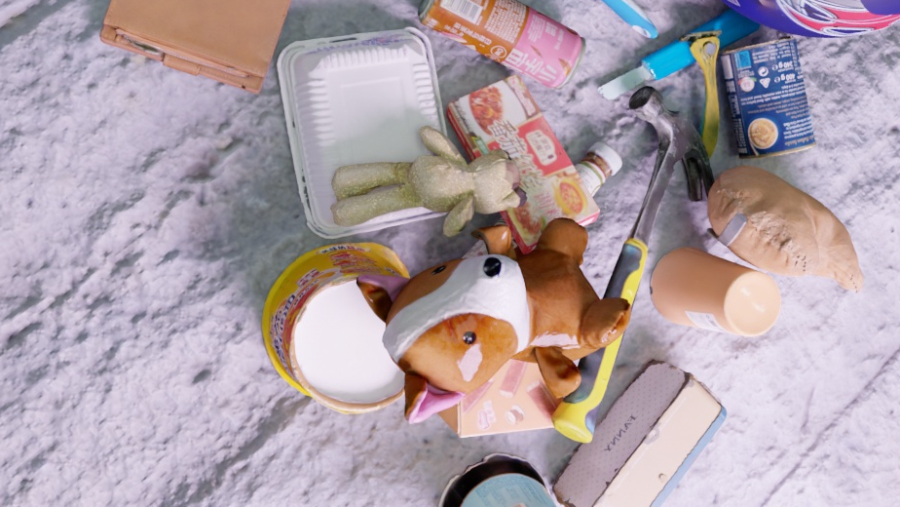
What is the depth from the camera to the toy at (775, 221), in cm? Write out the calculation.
Edges: (709, 189), (862, 280)
Physical size parallel to the image plane ≈ 17.3 cm
Apparent size = √((862 − 709)² + (280 − 189)²) = 178 px
Focal length ≈ 890 px
Distance = focal length × physical size ÷ apparent size = 890 × 17.3 ÷ 178 = 86.5 cm
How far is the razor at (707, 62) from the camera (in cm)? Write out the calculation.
Edges: (708, 30), (708, 156)
Physical size parallel to the image plane ≈ 12.4 cm
Apparent size = 156 − 30 = 126 px
Distance = focal length × physical size ÷ apparent size = 890 × 12.4 ÷ 126 = 87.6 cm
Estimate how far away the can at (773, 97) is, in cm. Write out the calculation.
Edges: (756, 44), (777, 155)
Physical size parallel to the image plane ≈ 11.2 cm
Apparent size = √((777 − 756)² + (155 − 44)²) = 113 px
Distance = focal length × physical size ÷ apparent size = 890 × 11.2 ÷ 113 = 88.2 cm
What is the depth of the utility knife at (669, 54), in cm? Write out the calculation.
Edges: (600, 93), (747, 18)
Physical size parallel to the image plane ≈ 16.3 cm
Apparent size = √((747 − 600)² + (93 − 18)²) = 165 px
Distance = focal length × physical size ÷ apparent size = 890 × 16.3 ÷ 165 = 87.9 cm
